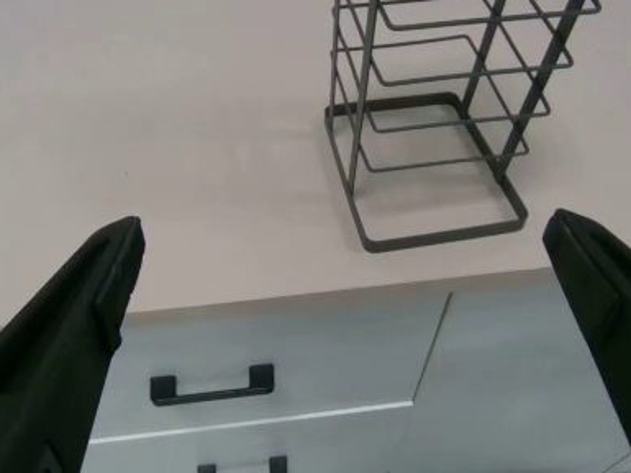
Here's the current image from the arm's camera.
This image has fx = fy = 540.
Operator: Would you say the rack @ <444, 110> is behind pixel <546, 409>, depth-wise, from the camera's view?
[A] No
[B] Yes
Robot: A
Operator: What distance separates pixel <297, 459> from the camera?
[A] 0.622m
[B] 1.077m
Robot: A
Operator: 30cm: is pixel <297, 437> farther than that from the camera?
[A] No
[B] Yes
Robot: B
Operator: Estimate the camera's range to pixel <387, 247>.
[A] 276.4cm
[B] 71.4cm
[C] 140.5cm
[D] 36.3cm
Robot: D
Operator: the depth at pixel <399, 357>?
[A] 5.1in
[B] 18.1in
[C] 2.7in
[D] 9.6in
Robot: B
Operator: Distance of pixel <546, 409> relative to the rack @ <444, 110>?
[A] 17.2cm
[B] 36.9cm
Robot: B
